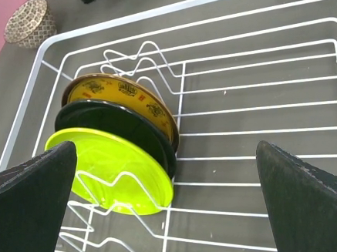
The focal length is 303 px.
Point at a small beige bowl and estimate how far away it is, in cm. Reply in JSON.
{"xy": [29, 21], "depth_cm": 59.4}
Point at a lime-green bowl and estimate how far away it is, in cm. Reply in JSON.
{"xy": [123, 180], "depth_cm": 32.9}
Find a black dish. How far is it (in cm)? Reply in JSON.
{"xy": [126, 122], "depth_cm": 31.0}
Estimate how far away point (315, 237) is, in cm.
9.0
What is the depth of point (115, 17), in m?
0.58
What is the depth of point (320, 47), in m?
0.37
